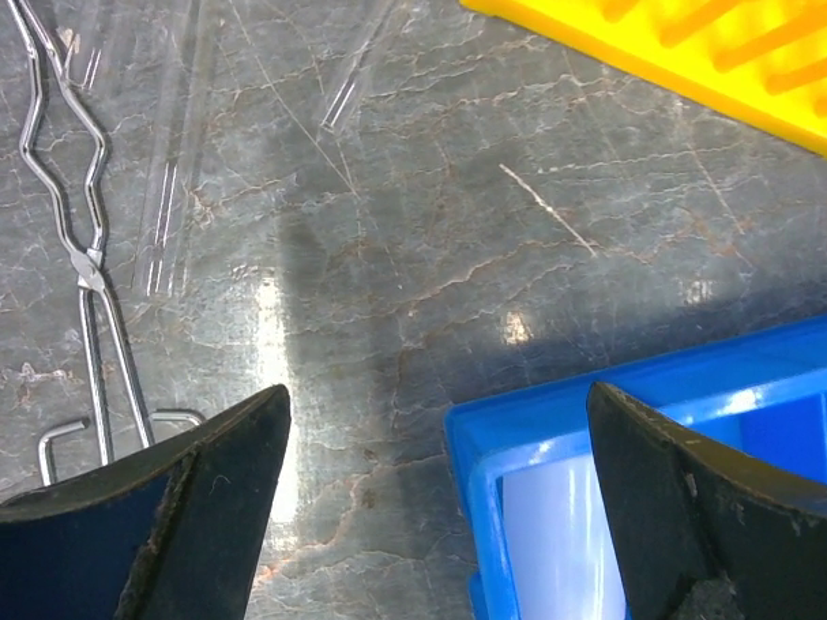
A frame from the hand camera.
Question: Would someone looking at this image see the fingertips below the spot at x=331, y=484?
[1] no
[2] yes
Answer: 1

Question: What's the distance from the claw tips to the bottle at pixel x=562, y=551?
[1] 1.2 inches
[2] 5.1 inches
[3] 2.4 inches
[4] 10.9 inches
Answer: 2

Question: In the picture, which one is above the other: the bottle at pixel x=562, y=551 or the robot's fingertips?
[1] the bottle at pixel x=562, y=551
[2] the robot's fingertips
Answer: 2

